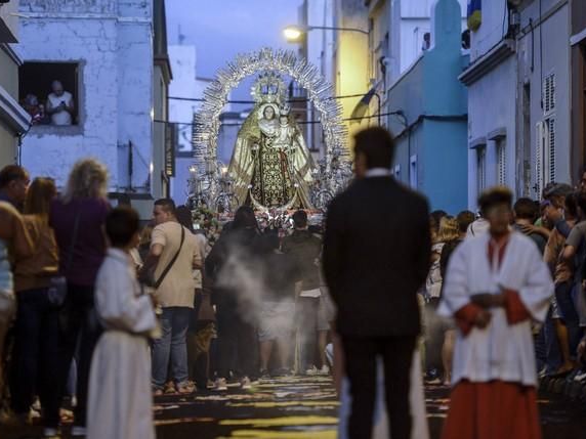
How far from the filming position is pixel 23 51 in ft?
136

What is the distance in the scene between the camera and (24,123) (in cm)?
2669

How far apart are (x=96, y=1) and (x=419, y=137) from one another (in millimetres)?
10653

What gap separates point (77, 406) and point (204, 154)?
26.8m

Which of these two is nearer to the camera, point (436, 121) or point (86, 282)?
point (86, 282)

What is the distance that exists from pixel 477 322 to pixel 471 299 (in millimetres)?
141

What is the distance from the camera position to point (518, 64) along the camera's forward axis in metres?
25.7

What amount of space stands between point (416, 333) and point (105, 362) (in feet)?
6.05

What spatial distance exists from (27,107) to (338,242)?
33.5m

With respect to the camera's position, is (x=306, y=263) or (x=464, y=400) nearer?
(x=464, y=400)

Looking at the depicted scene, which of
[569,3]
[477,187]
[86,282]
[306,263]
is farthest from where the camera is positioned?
[477,187]

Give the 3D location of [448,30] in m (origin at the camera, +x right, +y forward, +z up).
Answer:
(3.60, 35.50, 4.39)

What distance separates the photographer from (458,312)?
8516 millimetres

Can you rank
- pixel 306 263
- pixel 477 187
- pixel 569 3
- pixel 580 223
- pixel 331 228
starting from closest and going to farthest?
pixel 331 228 < pixel 580 223 < pixel 306 263 < pixel 569 3 < pixel 477 187

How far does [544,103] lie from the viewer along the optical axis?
78.6 ft

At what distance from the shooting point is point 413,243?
792 cm

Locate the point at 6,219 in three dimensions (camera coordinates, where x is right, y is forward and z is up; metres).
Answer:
(-1.93, 10.30, 0.00)

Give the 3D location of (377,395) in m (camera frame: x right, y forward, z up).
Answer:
(0.46, 8.32, -0.96)

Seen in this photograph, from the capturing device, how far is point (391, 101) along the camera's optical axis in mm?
43620

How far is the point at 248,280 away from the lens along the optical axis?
1676 cm

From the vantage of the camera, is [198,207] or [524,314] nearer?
[524,314]

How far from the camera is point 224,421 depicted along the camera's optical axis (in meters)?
12.1

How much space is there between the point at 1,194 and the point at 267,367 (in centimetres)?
660
